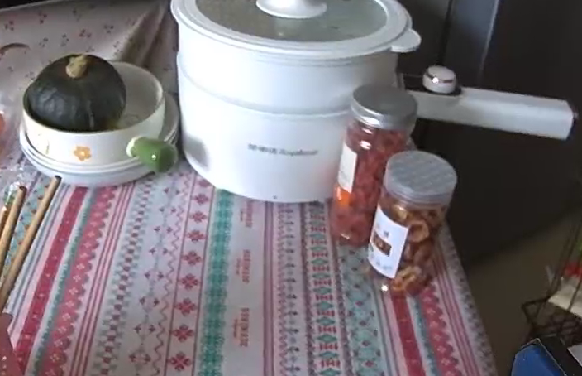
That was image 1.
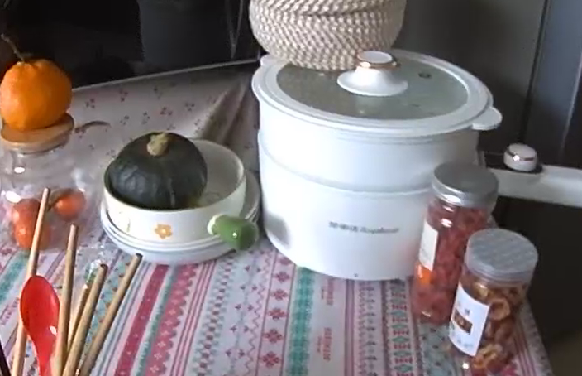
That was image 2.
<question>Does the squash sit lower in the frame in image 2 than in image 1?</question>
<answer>Yes</answer>
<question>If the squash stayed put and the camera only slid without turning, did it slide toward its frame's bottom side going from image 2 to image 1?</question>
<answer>Yes</answer>
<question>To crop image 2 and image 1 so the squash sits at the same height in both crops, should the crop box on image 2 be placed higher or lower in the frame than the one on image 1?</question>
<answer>Lower</answer>
